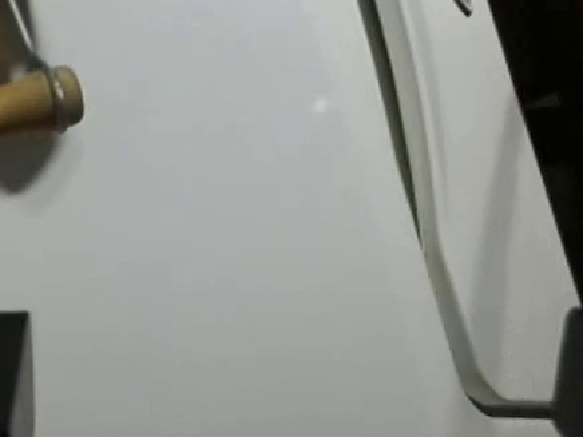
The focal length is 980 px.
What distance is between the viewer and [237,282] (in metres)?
0.46

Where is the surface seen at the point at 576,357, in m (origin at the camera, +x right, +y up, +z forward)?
(0.044, -0.022, 0.165)

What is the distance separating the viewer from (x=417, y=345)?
1.613 feet

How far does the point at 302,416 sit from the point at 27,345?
32.8 centimetres

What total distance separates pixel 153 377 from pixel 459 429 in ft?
0.51

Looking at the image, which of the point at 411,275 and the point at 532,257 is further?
the point at 532,257

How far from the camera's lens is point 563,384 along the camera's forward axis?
17.0 cm

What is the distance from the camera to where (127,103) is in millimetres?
458

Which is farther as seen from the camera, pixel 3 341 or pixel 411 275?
pixel 411 275

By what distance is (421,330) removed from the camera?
1.620 ft

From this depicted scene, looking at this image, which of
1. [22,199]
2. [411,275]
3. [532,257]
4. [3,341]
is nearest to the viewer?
[3,341]

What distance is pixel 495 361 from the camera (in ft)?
1.72

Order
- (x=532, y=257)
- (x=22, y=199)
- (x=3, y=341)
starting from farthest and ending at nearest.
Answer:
(x=532, y=257), (x=22, y=199), (x=3, y=341)

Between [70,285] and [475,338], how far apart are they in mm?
207

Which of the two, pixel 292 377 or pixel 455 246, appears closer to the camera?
pixel 292 377

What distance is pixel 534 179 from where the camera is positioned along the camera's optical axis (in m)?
0.62

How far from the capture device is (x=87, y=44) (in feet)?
1.50

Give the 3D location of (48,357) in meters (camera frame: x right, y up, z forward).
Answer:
(-0.108, -0.062, 0.425)

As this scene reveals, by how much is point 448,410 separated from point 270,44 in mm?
198

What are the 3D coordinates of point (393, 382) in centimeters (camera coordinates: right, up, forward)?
(4.7, -7.8, 48.2)

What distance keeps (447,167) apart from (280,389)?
0.15 meters

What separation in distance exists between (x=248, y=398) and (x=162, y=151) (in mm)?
122

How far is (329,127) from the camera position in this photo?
0.49m
